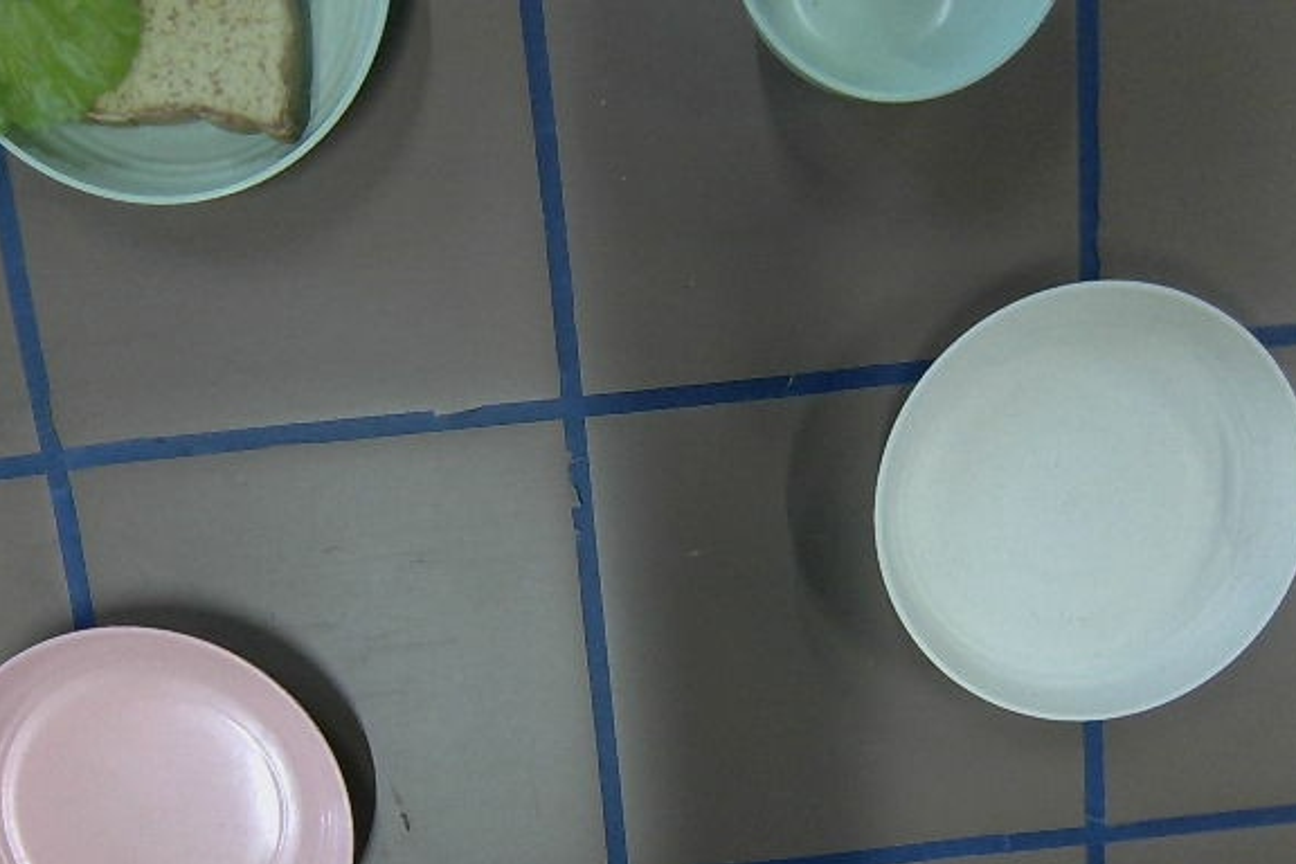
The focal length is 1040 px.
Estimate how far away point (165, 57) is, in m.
0.432
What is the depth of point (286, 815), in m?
0.522
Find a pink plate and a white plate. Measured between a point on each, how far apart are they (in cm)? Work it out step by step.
Pink plate: pixel (142, 822), depth ≈ 52.2 cm
White plate: pixel (1092, 502), depth ≈ 49.2 cm
Difference in the image plane ≈ 49.0 cm
Depth difference = 52.2 − 49.2 = 3.0 cm
Straight-line distance = √(difference in the image plane² + depth difference²) = √(49.0² + 3.0²) = 49.1 cm
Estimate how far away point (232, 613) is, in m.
0.504
